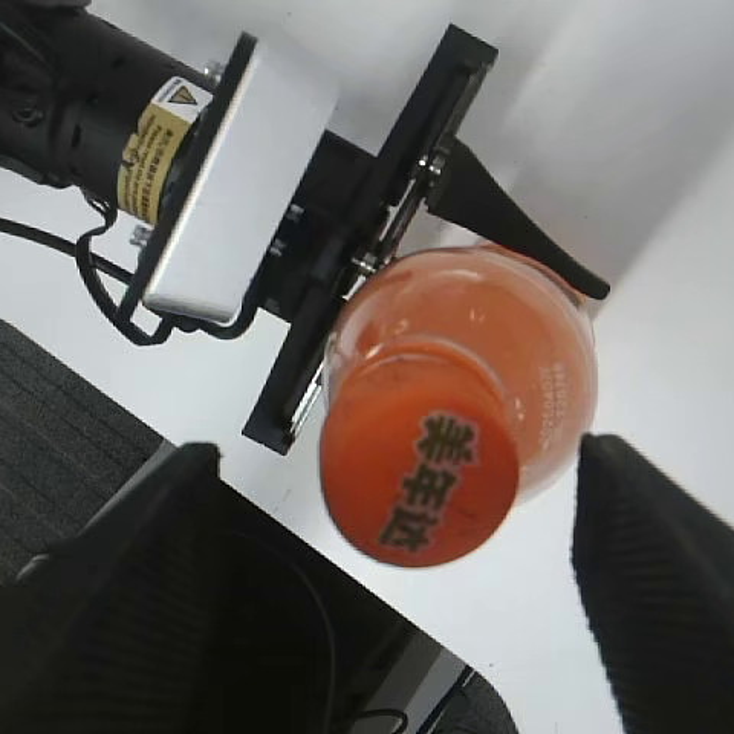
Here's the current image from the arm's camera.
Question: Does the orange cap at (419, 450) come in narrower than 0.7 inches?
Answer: no

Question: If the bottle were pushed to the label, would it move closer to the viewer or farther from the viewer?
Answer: farther

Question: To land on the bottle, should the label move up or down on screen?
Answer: down

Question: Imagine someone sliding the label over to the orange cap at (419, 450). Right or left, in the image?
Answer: right

